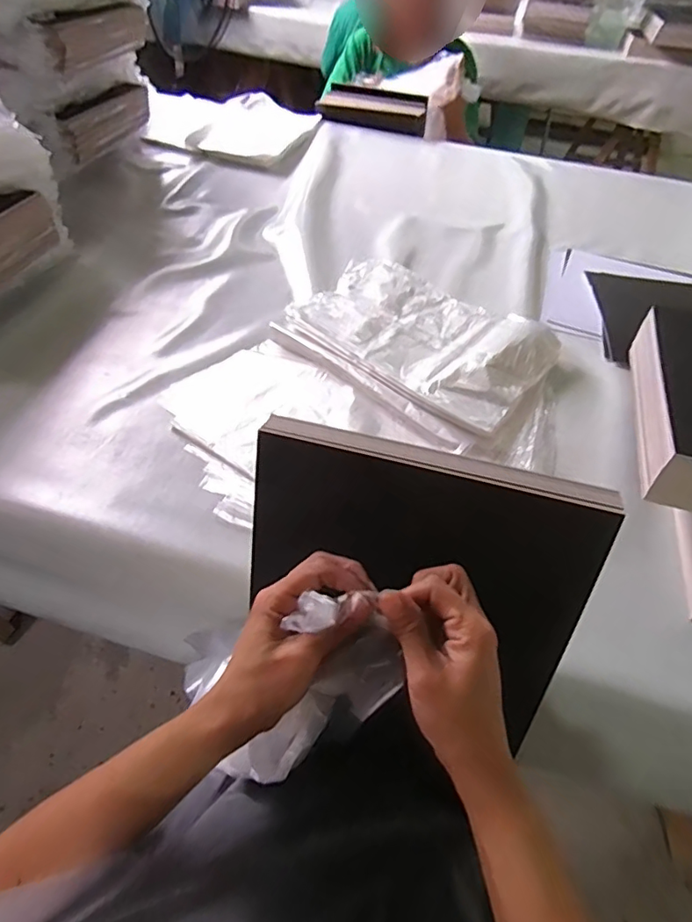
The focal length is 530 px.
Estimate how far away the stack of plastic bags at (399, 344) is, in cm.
72.9
